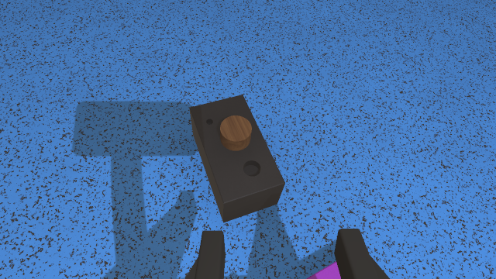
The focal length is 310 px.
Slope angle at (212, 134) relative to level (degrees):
0 degrees
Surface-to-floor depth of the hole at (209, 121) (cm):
0.4cm
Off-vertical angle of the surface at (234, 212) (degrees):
0 degrees
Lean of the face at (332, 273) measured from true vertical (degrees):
90 degrees
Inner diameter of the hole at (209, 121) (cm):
0.5cm
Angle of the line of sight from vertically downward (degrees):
33 degrees
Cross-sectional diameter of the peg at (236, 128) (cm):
2.0cm
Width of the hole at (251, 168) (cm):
1.1cm
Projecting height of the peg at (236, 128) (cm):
1.1cm
